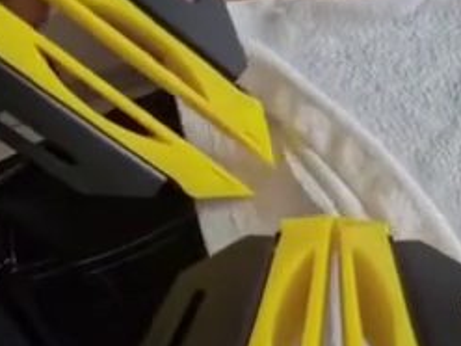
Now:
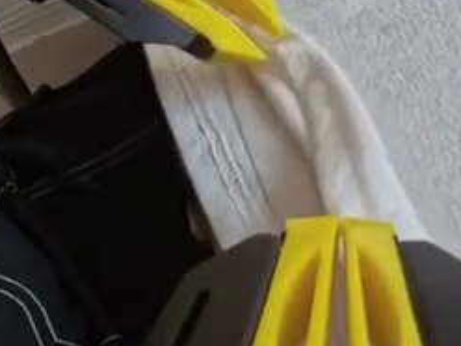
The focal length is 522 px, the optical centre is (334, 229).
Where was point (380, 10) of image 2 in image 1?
out of view
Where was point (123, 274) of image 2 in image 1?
out of view
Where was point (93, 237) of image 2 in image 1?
out of view
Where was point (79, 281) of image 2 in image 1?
out of view
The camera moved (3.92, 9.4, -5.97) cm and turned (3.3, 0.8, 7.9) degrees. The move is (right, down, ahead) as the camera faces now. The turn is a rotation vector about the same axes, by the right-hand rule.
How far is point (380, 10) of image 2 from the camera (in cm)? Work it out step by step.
In image 1: out of view, so can't triangulate
Estimated depth: about 33.3 cm
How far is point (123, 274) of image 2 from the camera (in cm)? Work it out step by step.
In image 1: out of view, so can't triangulate
Estimated depth: about 31.2 cm
